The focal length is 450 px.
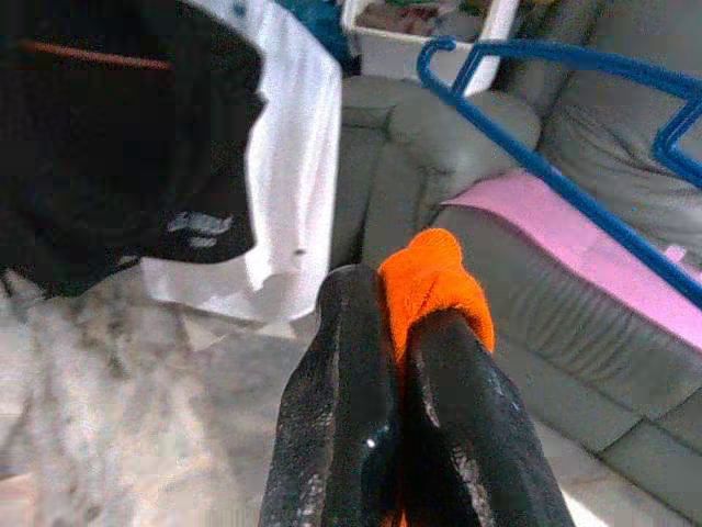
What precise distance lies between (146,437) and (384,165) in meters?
0.729

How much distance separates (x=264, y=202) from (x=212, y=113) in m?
0.238

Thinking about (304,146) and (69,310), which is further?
(69,310)

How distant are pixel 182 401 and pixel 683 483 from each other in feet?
3.268

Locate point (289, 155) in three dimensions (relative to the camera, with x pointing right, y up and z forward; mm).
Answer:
(-113, 192, 779)

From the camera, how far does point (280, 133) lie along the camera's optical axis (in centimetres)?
75.9

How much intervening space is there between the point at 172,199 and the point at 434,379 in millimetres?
649

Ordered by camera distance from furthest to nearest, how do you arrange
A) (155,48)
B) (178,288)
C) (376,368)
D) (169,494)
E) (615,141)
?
(615,141) > (178,288) > (169,494) > (155,48) > (376,368)

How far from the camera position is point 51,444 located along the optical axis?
2.454ft

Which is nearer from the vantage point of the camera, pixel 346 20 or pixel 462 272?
pixel 462 272

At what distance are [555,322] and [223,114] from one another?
0.694m

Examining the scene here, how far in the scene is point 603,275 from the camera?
0.825 metres

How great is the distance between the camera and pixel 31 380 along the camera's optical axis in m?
0.816

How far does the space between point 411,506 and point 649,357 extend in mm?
895

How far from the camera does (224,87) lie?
56.2 centimetres

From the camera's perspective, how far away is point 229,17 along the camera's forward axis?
667 mm

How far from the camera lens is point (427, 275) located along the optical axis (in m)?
0.075

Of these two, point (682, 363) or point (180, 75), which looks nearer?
point (180, 75)

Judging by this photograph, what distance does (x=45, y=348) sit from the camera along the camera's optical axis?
870 millimetres

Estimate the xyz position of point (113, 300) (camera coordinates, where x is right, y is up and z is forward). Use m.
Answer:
(-0.545, -0.081, 1.005)

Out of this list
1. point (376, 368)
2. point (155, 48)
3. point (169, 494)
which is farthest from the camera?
point (169, 494)

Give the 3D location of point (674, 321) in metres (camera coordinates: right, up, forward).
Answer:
(0.561, -0.099, 0.767)

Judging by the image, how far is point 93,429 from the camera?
78.1 centimetres
